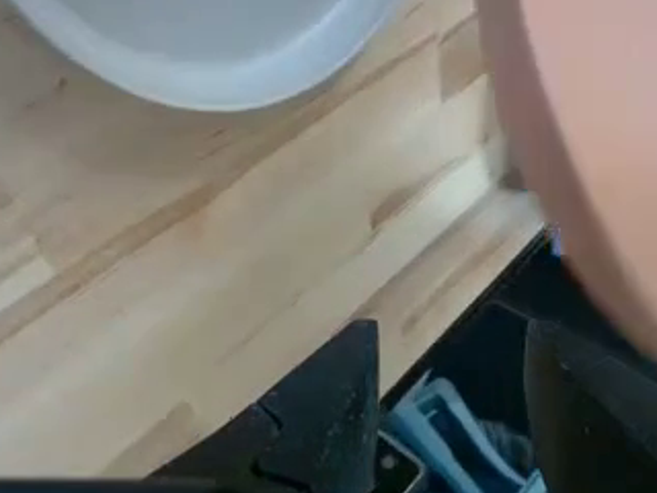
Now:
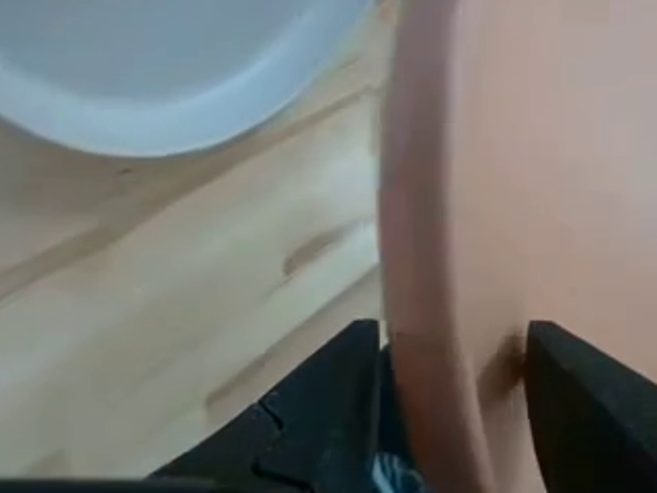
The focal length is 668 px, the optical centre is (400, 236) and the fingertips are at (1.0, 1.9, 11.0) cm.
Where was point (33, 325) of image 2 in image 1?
[152, 282]
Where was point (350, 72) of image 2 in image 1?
[413, 21]
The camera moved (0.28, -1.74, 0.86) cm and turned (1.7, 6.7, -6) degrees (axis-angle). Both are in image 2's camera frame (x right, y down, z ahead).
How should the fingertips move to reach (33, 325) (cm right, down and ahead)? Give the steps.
Same point in image 1: (152, 282)
Lens distortion: small
With the camera's turn undone = (152, 282) rotated by (-1.7, -6.7, 6) degrees = (53, 273)
Disparity in y = 273 - 325 = -52 px
Pixels from centre = 273 - 236 = 37 px
Depth = (focal length * move down - pixels from centre * move ahead) / disparity = (668 * (-1.74) - 37 * 0.86) / (-52) = (-1162.32 - 31.82) / (-52) = -1194.14 / (-52) = 23.0 cm
Right of the camera = (x - centre x) * depth / focal length = (33 - 400) * 23.0 / 668 = -12.6 cm
Down from the camera = (y - centre y) * depth / focal length = (325 - 236) * 23.0 / 668 = 3.1 cm
From the fingertips = (right, down, depth) - fingertips = (-12.6, 3.1, 23.0) - (1.0, 1.9, 11.0) = (-13.6, 1.2, 12.0) cm
Between the fingers? no
